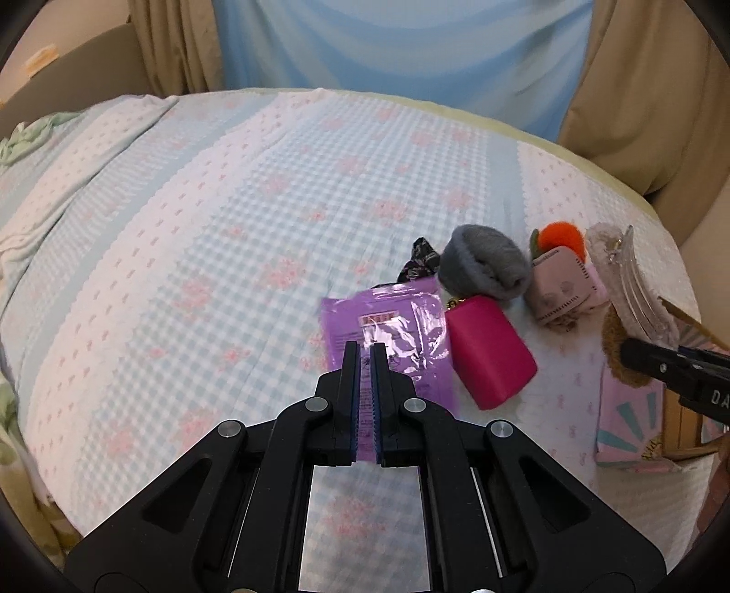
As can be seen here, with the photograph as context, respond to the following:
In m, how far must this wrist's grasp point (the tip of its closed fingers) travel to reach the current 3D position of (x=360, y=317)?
0.042

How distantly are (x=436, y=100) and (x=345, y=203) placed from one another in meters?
0.628

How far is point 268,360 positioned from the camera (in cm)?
23.9

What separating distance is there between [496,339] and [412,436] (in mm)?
184

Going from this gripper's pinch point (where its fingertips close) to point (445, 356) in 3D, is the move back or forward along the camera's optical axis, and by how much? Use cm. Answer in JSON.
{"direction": "forward", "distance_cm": 2.7}

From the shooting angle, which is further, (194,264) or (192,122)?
(192,122)

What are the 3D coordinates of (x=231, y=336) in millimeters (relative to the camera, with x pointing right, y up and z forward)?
(-127, -51, 250)

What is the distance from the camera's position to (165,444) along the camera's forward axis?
182 mm

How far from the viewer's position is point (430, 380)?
0.153m

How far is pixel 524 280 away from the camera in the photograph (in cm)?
23.2

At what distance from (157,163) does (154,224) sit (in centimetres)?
22.3

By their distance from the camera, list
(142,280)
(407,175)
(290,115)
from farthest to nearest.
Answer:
(290,115)
(407,175)
(142,280)

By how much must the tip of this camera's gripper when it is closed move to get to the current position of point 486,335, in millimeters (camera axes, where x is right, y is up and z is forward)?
(106, -9, 91)

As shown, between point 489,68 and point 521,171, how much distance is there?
44.3cm

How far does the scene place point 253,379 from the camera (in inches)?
8.98

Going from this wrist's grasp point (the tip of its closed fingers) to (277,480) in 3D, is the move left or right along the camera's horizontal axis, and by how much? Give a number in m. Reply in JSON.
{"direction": "left", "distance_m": 0.017}

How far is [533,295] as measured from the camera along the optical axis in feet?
0.820

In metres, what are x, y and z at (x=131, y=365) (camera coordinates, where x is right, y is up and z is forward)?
(-0.252, -0.088, 0.220)

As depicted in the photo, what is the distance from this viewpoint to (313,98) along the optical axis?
561 mm

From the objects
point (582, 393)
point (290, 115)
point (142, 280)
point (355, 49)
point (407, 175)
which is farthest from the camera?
point (355, 49)

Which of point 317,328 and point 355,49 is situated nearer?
point 317,328

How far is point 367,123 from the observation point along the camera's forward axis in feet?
1.579

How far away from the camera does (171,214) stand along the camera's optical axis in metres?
0.345

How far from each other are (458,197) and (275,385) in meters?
0.330

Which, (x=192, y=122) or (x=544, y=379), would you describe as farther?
(x=192, y=122)

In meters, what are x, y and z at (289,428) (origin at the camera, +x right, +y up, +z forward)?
(-0.018, -0.036, 0.063)

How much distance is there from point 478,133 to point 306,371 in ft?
1.803
